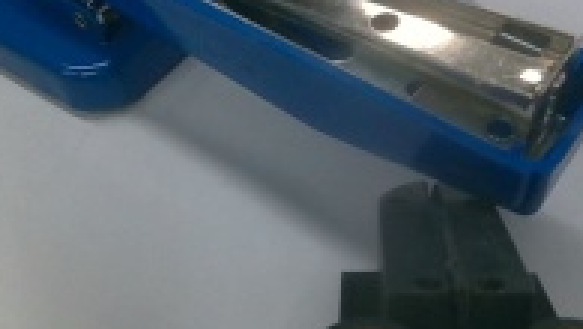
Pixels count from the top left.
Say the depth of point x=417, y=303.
73 mm

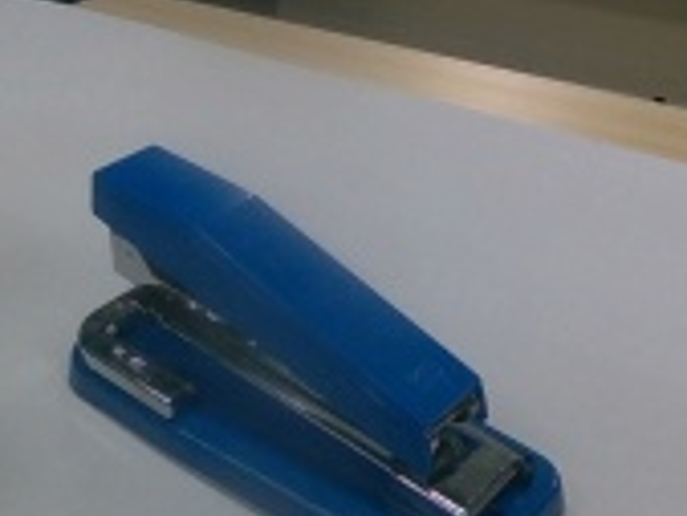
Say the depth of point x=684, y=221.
324 mm

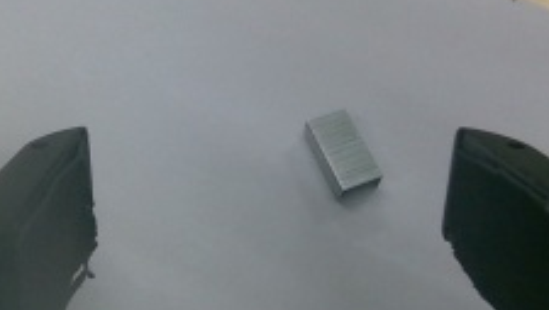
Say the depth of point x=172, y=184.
154 mm

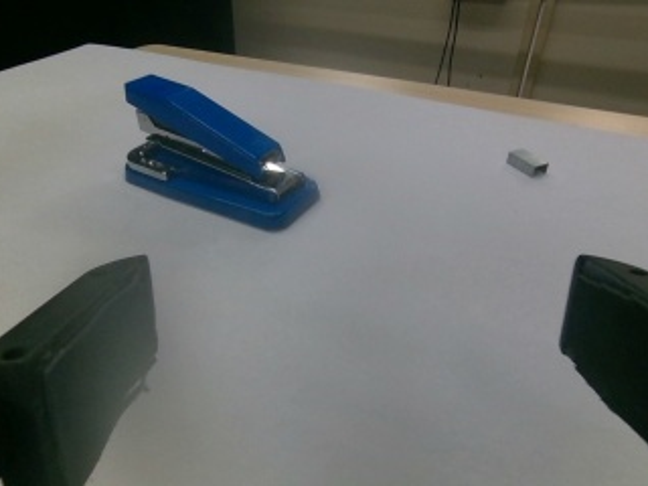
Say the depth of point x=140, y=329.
84 mm

